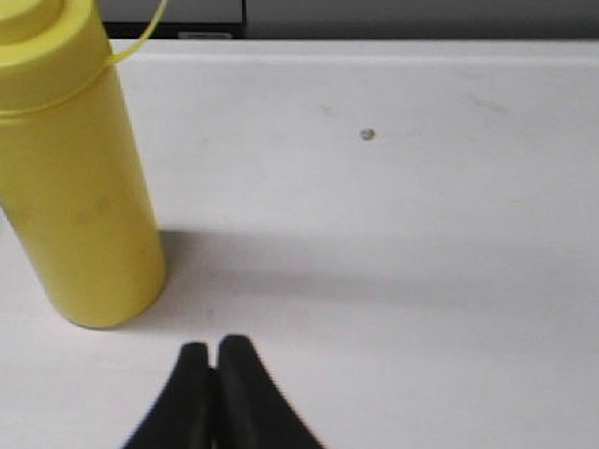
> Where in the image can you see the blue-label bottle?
No blue-label bottle in view, so I can't say.
